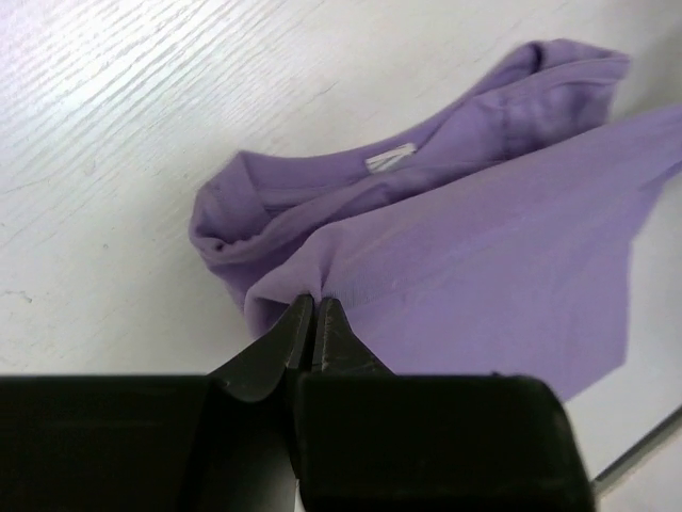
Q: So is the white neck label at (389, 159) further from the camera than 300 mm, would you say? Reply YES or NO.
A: NO
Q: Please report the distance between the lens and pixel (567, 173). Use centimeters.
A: Pixel (567, 173) sits about 20.7 cm away.
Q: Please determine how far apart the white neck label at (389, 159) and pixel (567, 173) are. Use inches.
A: That's roughly 3.5 in.
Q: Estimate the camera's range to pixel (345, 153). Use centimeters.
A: Approximately 21.4 cm.
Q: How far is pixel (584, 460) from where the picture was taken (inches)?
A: Depth: 14.9 in.
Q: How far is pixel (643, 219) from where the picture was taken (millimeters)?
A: I'd estimate 289 mm.
